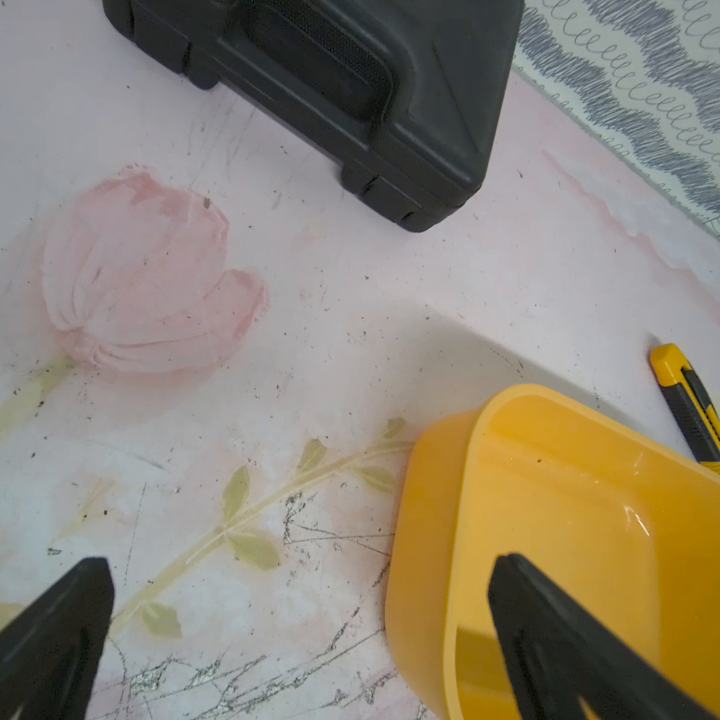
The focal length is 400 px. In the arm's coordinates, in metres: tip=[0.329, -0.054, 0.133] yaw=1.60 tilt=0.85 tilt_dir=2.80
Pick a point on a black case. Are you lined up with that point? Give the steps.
Black case: pixel (383, 78)
Where the gripper would land if lowered straight down: (215, 533)
Error right in the image ≈ 0.072 m
Error up in the image ≈ 0.229 m
Image right, in the arm's axes = (cos(yaw), sin(yaw)) = (cos(1.60), sin(1.60)) = (-0.029, 1.000)
Image up, in the arm's axes = (-sin(yaw), cos(yaw)) = (-1.000, -0.029)
Move = error right × image right + error up × image up = 0.072 × (-0.029, 1.000) + 0.229 × (-1.000, -0.029) = (-0.231, 0.065) m
Goal = tip + move = (0.329, -0.054) + (-0.231, 0.065) = (0.098, 0.011) m
Length of the move = √((-0.231)² + 0.065²) = 0.240 m
Lined up (within 0.02 m)? 0.240 ≥ 0.02, so no
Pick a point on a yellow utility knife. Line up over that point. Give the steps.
Yellow utility knife: pixel (687, 396)
Where the gripper would land if lowered straight down: (215, 533)
Error right in the image ≈ 0.388 m
Error up in the image ≈ 0.085 m
Image right, in the arm's axes = (cos(yaw), sin(yaw)) = (cos(1.60), sin(1.60)) = (-0.029, 1.000)
Image up, in the arm's axes = (-sin(yaw), cos(yaw)) = (-1.000, -0.029)
Move = error right × image right + error up × image up = 0.388 × (-0.029, 1.000) + 0.085 × (-1.000, -0.029) = (-0.096, 0.386) m
Goal = tip + move = (0.329, -0.054) + (-0.096, 0.386) = (0.233, 0.332) m
Length of the move = √((-0.096)² + 0.386²) = 0.398 m
Lined up before the move (within 0.02 m)? 0.398 ≥ 0.02, so no
